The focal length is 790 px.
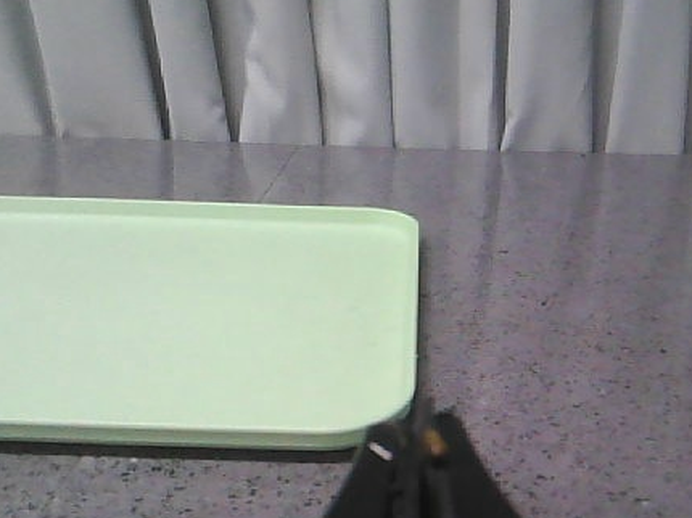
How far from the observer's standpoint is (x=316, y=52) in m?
0.746

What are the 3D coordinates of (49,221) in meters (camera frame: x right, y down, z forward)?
(-0.192, -0.024, 0.533)

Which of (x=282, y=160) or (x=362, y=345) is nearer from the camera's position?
(x=362, y=345)

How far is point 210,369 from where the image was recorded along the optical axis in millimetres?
350

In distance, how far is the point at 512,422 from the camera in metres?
0.310

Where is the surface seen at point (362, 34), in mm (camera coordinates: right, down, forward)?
(16, -202, 718)

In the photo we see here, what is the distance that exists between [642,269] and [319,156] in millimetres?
343

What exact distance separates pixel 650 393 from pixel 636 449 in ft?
0.150

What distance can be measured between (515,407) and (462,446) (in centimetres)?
22.9

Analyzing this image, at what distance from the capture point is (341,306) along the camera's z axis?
0.410 meters

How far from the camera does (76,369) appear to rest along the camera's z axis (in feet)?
1.153

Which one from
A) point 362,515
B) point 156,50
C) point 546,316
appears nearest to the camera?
point 362,515

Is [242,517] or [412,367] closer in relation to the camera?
[242,517]

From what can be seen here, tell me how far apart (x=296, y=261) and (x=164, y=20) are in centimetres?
37.8

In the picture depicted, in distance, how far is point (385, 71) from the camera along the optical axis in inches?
28.97

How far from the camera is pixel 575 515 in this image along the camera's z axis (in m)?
0.258

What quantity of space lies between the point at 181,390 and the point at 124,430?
1.73 inches

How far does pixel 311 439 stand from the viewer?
0.934 ft

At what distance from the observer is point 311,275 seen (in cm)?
44.7

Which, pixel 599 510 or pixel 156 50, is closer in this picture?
pixel 599 510

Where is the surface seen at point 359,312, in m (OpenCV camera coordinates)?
(0.007, 0.027, 0.401)

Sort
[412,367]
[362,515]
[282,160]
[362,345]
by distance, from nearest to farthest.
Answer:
[362,515] → [412,367] → [362,345] → [282,160]

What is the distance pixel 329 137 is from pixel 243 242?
29.2 cm
